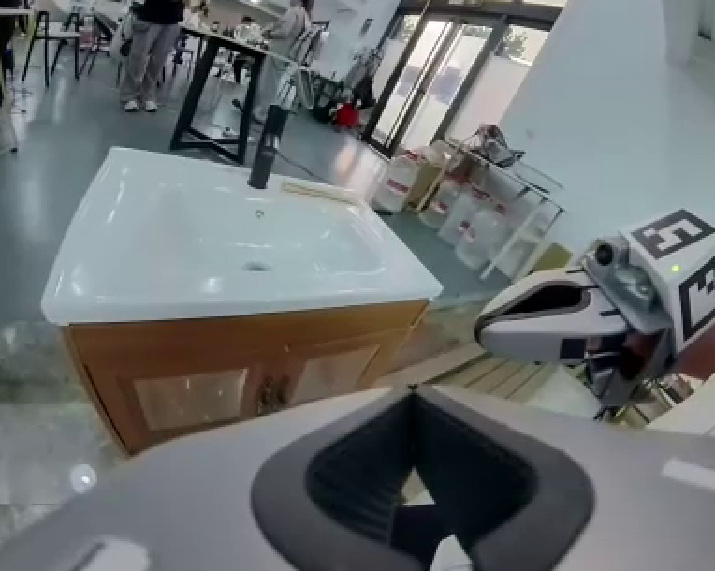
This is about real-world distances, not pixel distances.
Compute the norm of the vector from the spot at pixel x=423, y=294 to the spot at pixel x=657, y=77. Round it. Say it as you would aloud.
two hundred eighty-five centimetres
Which is nearer in depth, the spot at pixel x=341, y=70 or the spot at pixel x=349, y=206?
the spot at pixel x=349, y=206
Tell me the distance between the spot at pixel x=371, y=128 and the spot at pixel x=392, y=206. Round it. Say it as you would aloud.
two hundred ninety-six centimetres
Figure out the depth difference between the spot at pixel x=392, y=206 and the closer spot at pixel x=423, y=294
Round it. Say it as you would aloud.
one hundred eighty-one centimetres
The spot at pixel x=491, y=90 — depth? Round it. Say it as you would aloud.
two hundred seventy-four centimetres
closest to cam between the spot at pixel x=657, y=77 and the spot at pixel x=371, y=128?
the spot at pixel x=657, y=77
